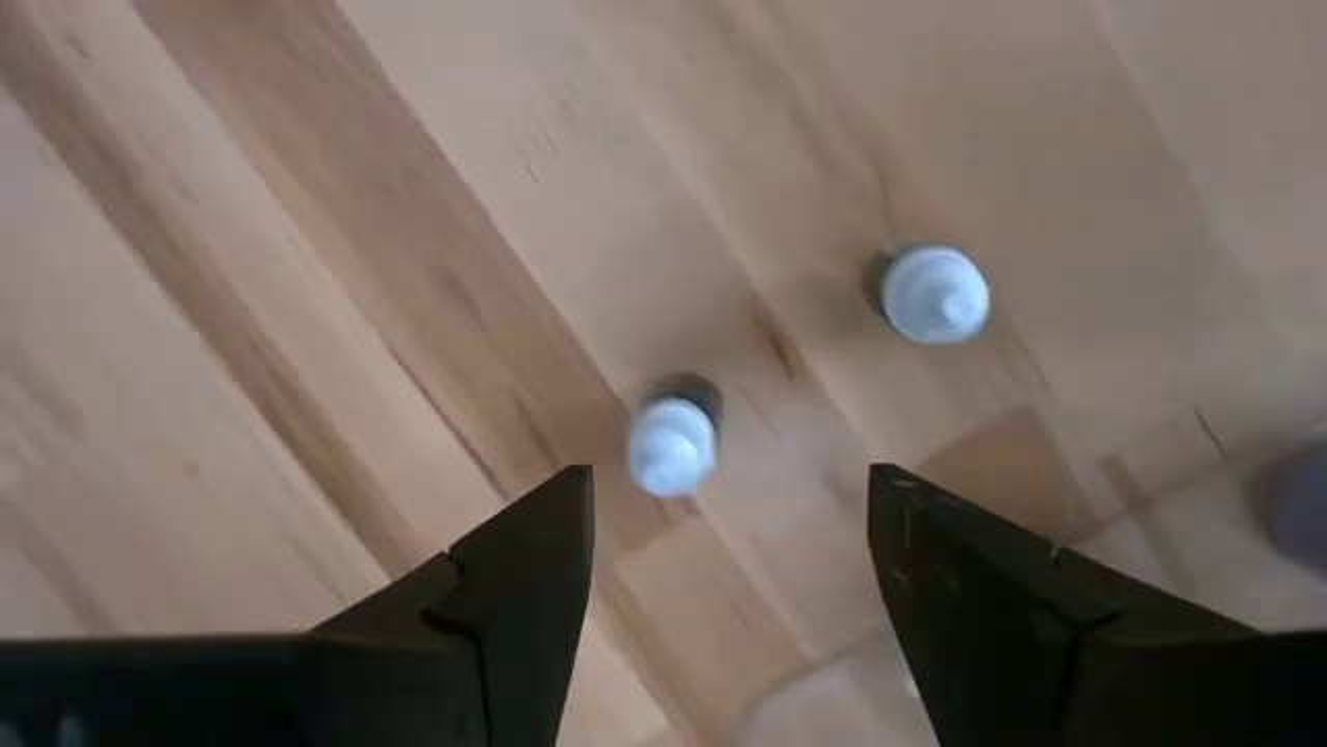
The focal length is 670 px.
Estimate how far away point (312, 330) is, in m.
0.180
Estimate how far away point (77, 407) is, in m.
0.194
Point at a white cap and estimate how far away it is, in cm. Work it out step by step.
Position in the image: (670, 443)
Edge pixels: (671, 399), (671, 496)
Apparent size = 496 - 399 = 97 px
Physical size ≈ 2.1 cm
Distance = focal length * physical size / apparent size = 670 * 2.1 / 97 = 14.5 cm
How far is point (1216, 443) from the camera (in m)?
0.157
